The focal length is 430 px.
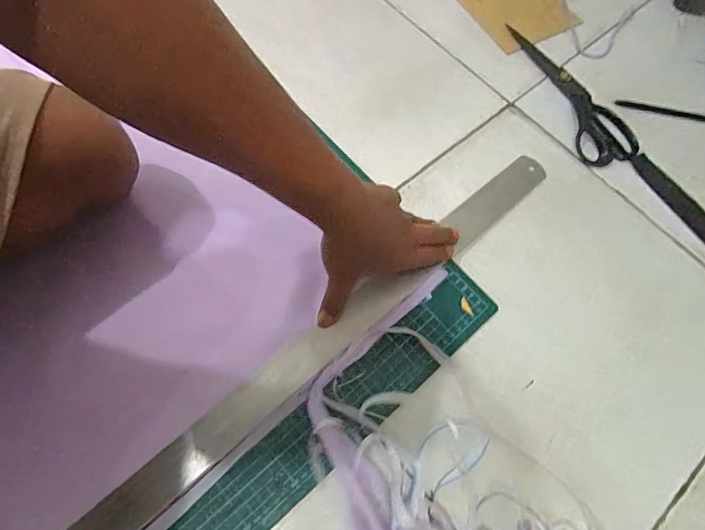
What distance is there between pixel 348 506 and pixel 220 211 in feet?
1.016

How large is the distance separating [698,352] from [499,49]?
17.67 inches

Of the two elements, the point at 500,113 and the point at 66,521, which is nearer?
the point at 66,521

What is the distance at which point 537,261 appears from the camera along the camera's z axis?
0.483 metres

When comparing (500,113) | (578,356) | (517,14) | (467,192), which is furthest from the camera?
(517,14)

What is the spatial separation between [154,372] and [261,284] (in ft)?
0.410

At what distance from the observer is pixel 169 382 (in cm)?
39.0

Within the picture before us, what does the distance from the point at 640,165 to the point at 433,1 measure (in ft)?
1.201

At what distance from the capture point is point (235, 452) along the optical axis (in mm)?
381

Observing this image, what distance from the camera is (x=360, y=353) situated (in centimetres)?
41.6

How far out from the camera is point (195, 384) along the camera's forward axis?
0.390m

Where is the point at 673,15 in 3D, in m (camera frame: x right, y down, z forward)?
(0.477, -0.370, 0.638)

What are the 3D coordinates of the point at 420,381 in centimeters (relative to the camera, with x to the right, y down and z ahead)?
(6.6, 11.2, 41.7)

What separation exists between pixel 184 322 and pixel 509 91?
48.5 cm

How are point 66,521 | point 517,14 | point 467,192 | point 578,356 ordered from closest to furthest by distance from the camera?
point 66,521 < point 578,356 < point 467,192 < point 517,14

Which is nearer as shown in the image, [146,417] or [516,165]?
[146,417]

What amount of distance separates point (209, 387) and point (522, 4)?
66.9 cm

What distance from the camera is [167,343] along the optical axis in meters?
0.406

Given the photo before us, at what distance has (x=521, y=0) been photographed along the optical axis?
63.4 cm

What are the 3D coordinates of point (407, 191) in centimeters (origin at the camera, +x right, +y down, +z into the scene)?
(6.4, -8.6, 50.0)

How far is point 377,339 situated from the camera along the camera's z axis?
1.384ft

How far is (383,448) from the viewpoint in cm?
39.2

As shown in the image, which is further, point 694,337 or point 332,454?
point 694,337
